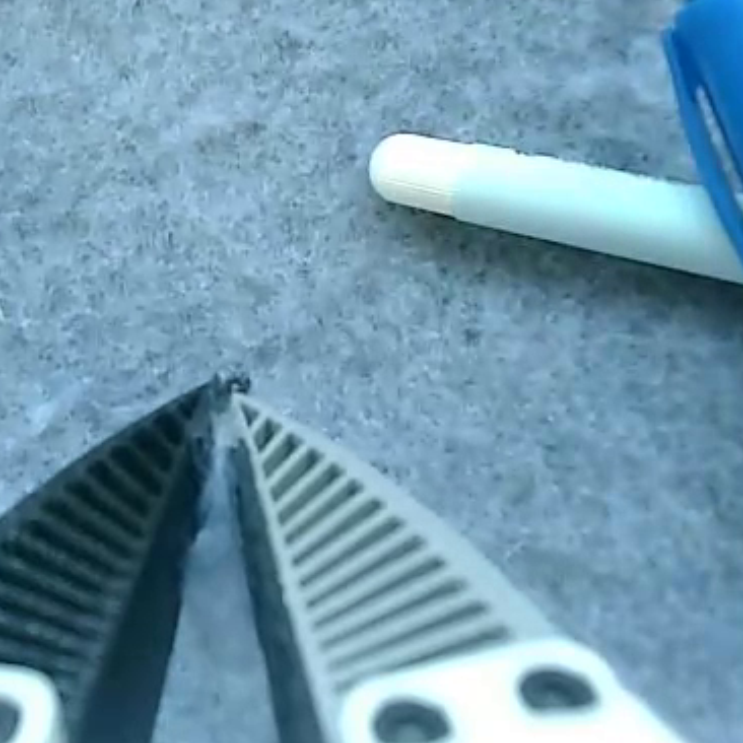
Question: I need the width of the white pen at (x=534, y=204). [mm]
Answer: Best guess: 12 mm.

